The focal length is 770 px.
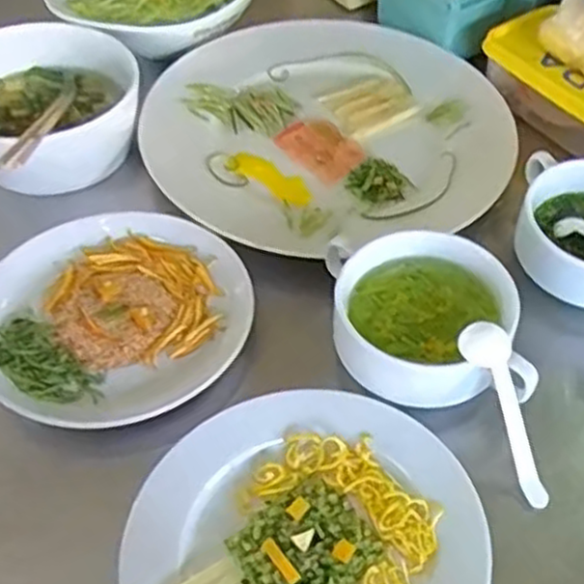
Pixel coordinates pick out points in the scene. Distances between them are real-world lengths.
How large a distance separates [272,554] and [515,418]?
0.14 m

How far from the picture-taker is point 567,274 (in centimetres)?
46.1

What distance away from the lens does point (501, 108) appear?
0.59 meters

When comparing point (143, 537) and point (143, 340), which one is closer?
point (143, 537)

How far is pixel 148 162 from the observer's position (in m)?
0.58

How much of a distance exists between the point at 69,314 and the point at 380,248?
19.1cm

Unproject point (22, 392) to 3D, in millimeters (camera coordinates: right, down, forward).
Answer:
(-148, 56, 446)

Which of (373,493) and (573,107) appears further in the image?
(573,107)

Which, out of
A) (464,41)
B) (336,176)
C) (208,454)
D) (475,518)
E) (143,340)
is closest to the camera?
(475,518)

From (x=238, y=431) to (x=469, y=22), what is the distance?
1.333 ft

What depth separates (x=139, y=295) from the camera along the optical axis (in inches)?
19.00

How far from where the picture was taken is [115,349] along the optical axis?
0.46 meters

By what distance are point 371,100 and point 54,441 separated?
0.35 meters

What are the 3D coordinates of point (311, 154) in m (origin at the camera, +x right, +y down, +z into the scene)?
(0.016, -0.100, 0.571)

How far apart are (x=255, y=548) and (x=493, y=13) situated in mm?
487

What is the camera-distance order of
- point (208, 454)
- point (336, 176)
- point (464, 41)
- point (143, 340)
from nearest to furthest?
point (208, 454), point (143, 340), point (336, 176), point (464, 41)

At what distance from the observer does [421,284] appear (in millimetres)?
459

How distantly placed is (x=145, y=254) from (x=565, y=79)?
0.34m

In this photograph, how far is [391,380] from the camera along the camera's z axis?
411 mm

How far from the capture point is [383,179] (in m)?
0.55

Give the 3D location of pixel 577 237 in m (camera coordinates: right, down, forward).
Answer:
(0.186, -0.035, 0.482)

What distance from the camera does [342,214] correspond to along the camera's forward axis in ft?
1.74
